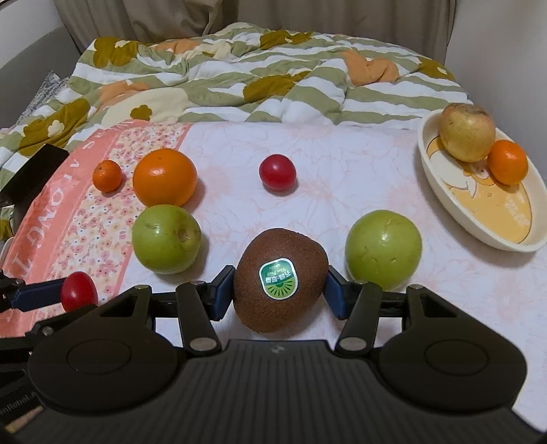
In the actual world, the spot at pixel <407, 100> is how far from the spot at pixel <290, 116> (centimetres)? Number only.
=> 39.8
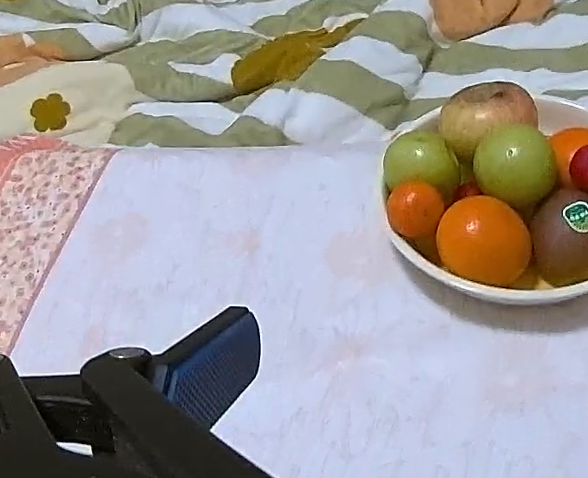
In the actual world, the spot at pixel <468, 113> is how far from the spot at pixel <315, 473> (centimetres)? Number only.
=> 25.7
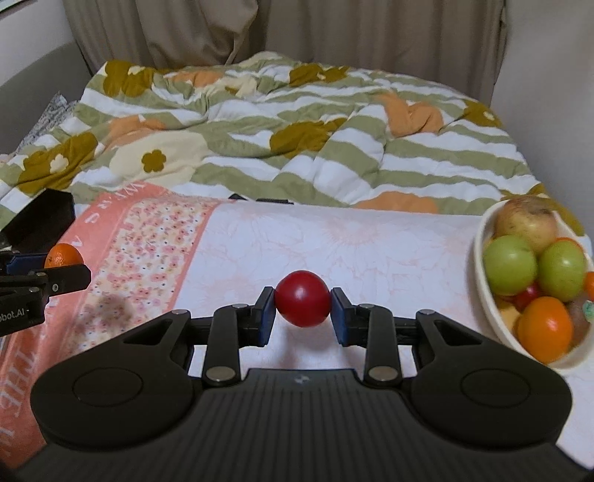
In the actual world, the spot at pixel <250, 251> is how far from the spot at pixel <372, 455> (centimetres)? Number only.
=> 22.7
